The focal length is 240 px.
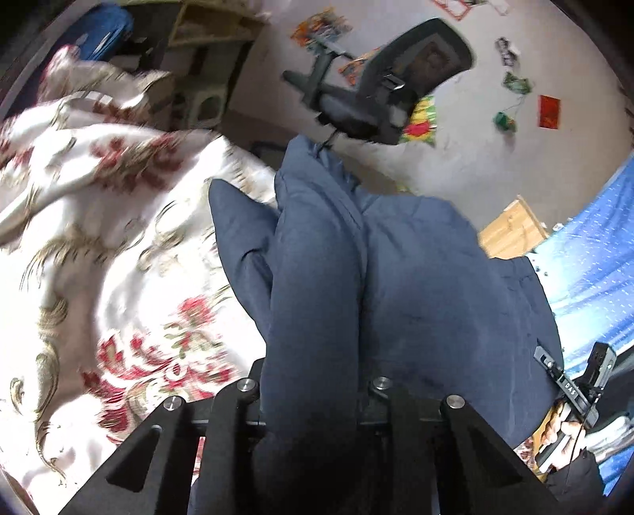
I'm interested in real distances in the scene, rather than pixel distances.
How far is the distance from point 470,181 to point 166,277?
2.27 meters

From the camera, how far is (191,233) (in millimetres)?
241

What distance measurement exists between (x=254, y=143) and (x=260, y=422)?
49.24 inches

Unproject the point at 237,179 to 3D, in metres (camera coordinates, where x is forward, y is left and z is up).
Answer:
(0.304, 0.104, 0.131)

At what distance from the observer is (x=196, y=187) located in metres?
0.26

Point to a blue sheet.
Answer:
(594,257)

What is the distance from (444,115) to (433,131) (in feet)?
0.53

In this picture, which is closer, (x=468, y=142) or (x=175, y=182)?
(x=175, y=182)

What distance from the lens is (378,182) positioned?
1642mm

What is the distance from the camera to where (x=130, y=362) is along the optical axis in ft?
0.50

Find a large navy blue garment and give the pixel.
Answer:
(396,277)

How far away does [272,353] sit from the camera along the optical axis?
8.2 cm

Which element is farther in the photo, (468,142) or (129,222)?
(468,142)

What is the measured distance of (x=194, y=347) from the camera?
19.2 centimetres

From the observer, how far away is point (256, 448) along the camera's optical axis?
61 millimetres

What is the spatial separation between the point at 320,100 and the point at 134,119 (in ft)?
2.12

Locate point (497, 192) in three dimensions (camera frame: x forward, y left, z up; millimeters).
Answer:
(1708, -1714, 776)

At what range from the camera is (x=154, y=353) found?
0.17 meters

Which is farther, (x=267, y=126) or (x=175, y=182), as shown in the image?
(x=267, y=126)

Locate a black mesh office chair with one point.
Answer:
(396, 86)
